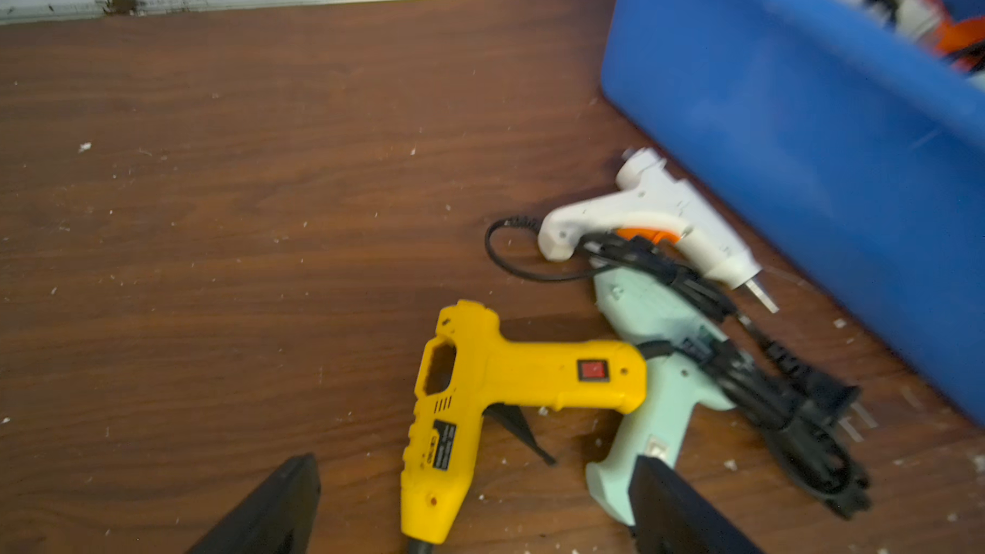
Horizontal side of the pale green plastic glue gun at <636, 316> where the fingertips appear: left
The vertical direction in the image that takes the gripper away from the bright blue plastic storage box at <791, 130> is down.
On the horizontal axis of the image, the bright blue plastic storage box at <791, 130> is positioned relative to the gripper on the right.
